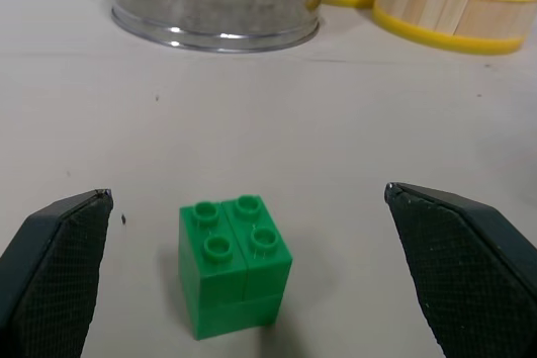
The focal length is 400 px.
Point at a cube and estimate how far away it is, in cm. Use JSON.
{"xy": [235, 263], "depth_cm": 12.0}
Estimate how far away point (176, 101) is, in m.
0.271
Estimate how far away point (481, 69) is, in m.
0.362
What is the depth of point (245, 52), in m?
0.342
